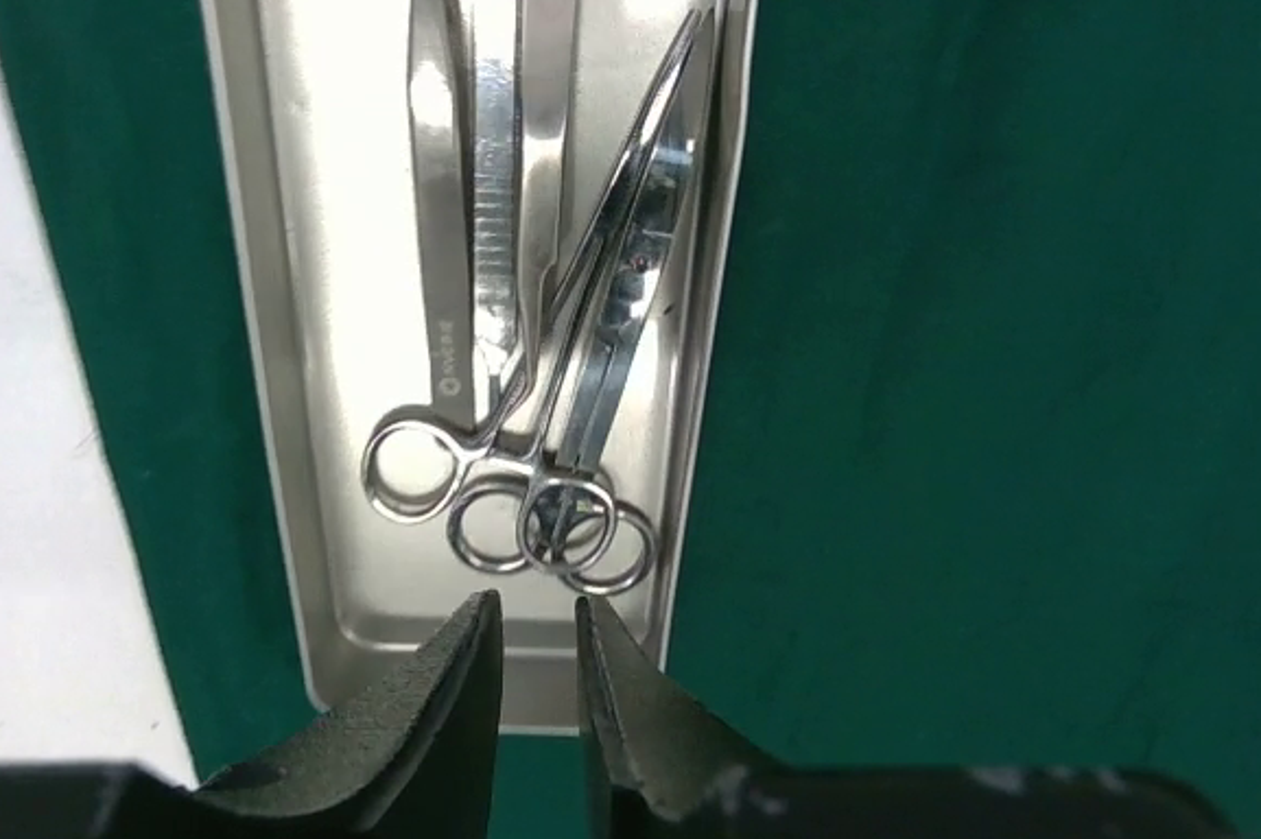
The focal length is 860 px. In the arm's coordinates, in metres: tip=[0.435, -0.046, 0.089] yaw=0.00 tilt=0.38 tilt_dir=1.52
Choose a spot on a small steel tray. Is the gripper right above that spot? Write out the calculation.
Small steel tray: at (309, 51)
Where the gripper would land: (547, 445)
Gap right in the image: about -0.044 m
Gap up in the image: about 0.085 m
Image right, in the arm's axes = (cos(yaw), sin(yaw)) = (cos(0.00), sin(0.00)) = (1.000, 0.000)
Image up, in the arm's axes = (-sin(yaw), cos(yaw)) = (0.000, 1.000)
Move = gap right * image right + gap up * image up = -0.044 * (1.000, 0.000) + 0.085 * (0.000, 1.000) = (-0.044, 0.085) m
Target = tip + move = (0.435, -0.046) + (-0.044, 0.085) = (0.391, 0.039) m
Length of the move = sqrt((-0.044)^2 + 0.085^2) = 0.096 m
Lined up (within 0.02 m)? 0.096 >= 0.02, so no
